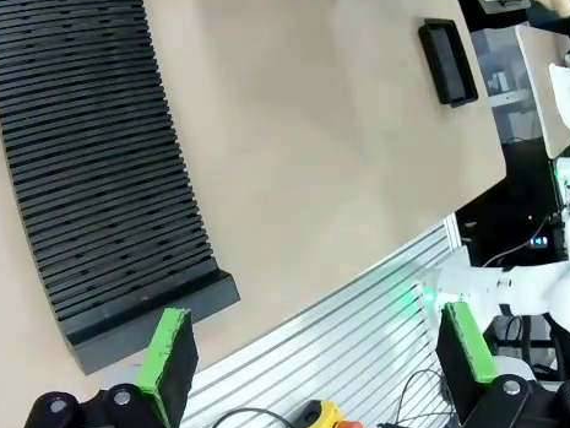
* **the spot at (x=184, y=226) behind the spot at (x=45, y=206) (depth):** 8.7 centimetres
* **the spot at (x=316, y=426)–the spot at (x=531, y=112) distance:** 169.5 centimetres
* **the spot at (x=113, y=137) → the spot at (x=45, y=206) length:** 9.5 centimetres
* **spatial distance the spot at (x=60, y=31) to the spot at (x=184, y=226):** 23.8 centimetres
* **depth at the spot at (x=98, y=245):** 39.3 centimetres
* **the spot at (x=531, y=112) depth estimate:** 174.6 centimetres
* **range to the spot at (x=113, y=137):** 41.2 centimetres
